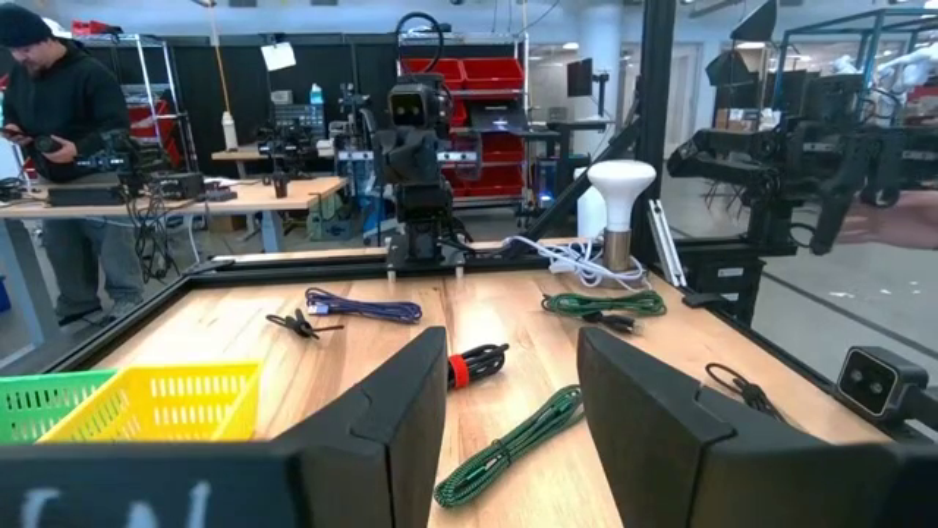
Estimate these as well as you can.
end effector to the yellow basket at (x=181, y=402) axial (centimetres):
23.4
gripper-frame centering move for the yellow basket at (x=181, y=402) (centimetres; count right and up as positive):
-25.5, -18.4
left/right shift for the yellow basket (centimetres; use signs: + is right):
-25.5
